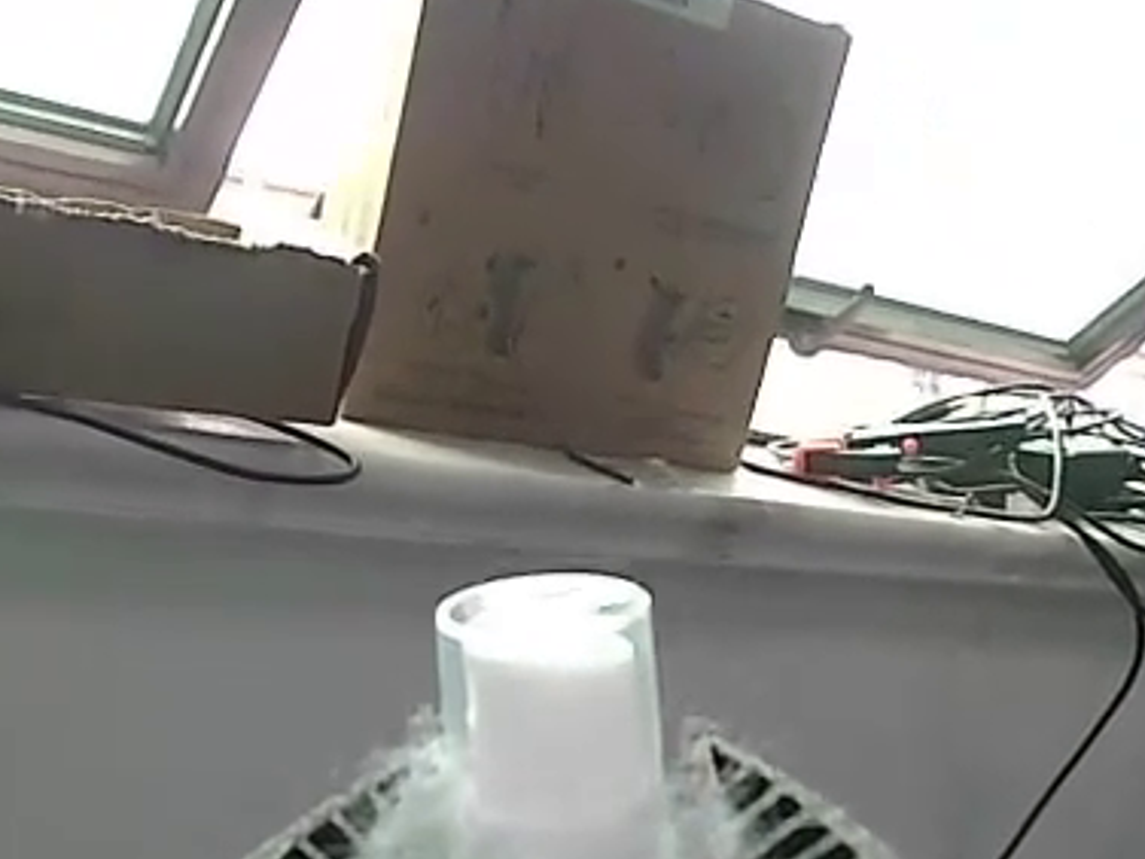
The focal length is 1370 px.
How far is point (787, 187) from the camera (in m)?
0.57
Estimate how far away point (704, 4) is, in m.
0.53
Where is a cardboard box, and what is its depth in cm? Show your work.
Position in the image: (577, 193)
Opposite edges: (366, 143), (794, 252)
Apparent span = √((794 - 366)² + (252 - 143)²) = 442 px
True span ≈ 18.6 cm
Depth = focal length × true span / apparent span = 1370 × 18.6 / 442 = 57.7 cm
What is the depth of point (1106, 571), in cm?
68.4
